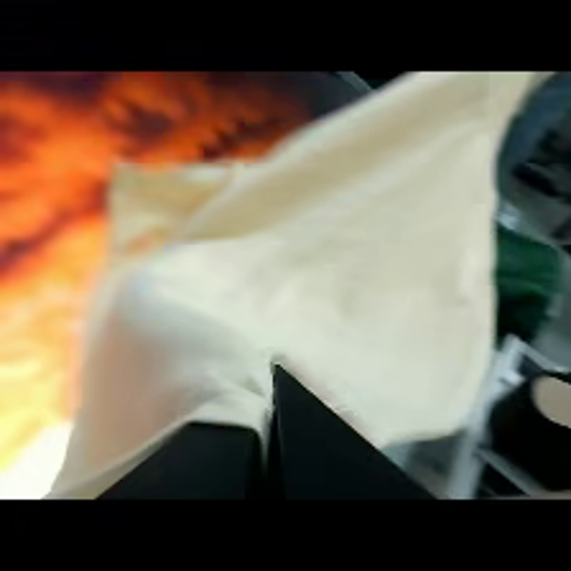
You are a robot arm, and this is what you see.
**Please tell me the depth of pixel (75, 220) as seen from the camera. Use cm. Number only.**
71.1

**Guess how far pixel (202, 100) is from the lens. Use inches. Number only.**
36.1

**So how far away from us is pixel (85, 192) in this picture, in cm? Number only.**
73.5

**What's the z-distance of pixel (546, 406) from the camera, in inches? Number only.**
28.1

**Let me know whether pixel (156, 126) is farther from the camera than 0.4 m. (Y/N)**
Y

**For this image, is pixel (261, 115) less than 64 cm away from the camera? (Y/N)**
N

